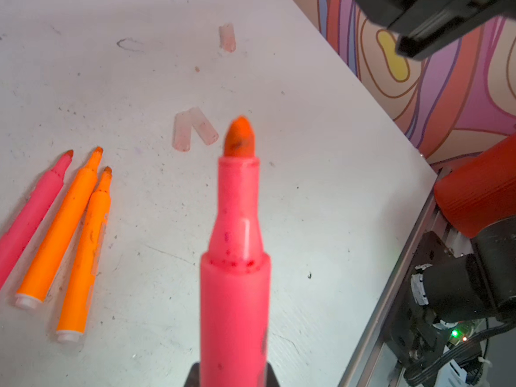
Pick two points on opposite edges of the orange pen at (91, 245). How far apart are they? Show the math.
Real size ≈ 12.0 cm
Opposite edges: (67, 342), (110, 169)
Size in pixels = sqrt((110 - 67)^2 + (342 - 169)^2) = 178 px
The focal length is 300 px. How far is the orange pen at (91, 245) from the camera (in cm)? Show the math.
Depth = focal length * real size / size in pixels = 300 * 12.0 / 178 = 20.2 cm
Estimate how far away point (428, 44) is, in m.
0.129
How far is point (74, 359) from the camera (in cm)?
18.7
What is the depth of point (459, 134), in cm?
52.8
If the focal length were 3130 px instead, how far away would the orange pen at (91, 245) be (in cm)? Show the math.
Depth = focal length * real size / size in pixels = 3130 * 12.0 / 178 = 211.0 cm
